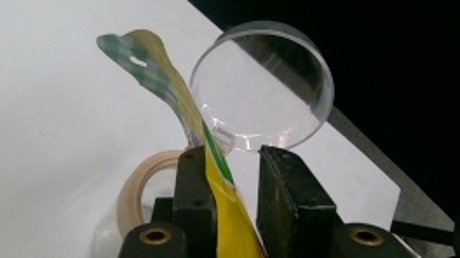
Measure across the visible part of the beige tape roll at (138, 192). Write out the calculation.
Actual size ~ 5.3 cm
Edge pixels: (119, 229), (162, 152)
Size in pixels = sqrt((162 - 119)**2 + (229 - 152)**2) = 88 px
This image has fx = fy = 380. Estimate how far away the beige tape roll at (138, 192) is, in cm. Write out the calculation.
Distance = focal length * actual size / size in pixels = 380 * 5.3 / 88 = 22.9 cm
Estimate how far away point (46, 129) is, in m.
0.31
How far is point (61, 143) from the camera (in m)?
0.31
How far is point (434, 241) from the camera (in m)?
1.32
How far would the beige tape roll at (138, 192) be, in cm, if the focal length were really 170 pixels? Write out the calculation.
Distance = focal length * actual size / size in pixels = 170 * 5.3 / 88 = 10.2 cm
